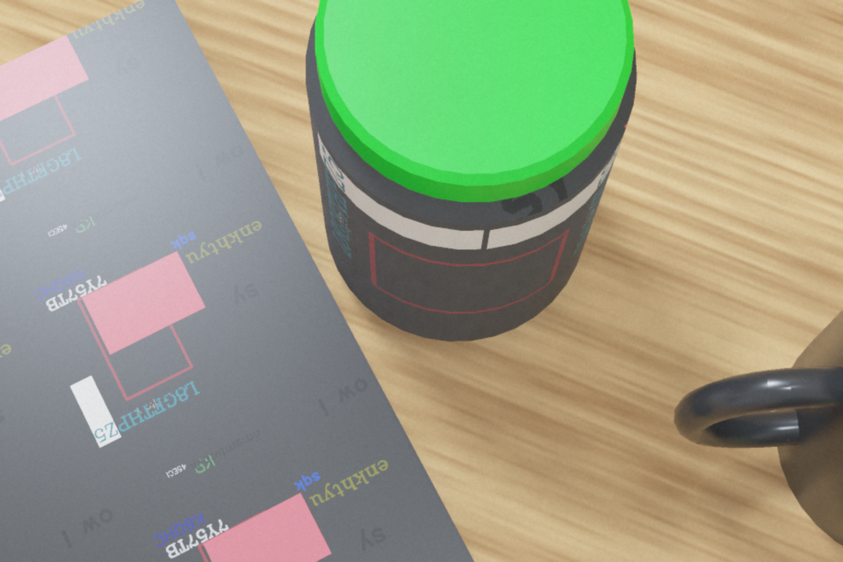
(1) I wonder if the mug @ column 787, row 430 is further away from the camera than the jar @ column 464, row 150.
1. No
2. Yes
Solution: 2
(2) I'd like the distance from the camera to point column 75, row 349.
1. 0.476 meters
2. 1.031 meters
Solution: 1
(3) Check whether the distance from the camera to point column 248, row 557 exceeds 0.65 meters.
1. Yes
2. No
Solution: 2
